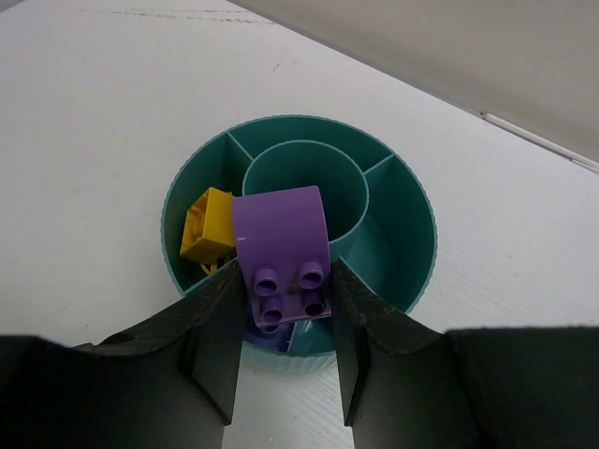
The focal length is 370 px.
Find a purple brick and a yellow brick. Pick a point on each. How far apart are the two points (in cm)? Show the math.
Purple brick: at (281, 238), depth ≈ 13.0 cm
Yellow brick: at (208, 229), depth ≈ 19.4 cm
Difference in the image plane ≈ 4.2 cm
Depth difference = 19.4 - 13.0 = 6.4 cm
Total distance = √(difference in the image plane² + depth difference²) = √(4.2² + 6.4²) = 7.7 cm
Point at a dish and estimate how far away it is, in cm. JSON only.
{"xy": [412, 196], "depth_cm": 22.4}
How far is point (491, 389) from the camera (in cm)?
3.1
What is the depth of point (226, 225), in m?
0.201
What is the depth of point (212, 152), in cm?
22.6
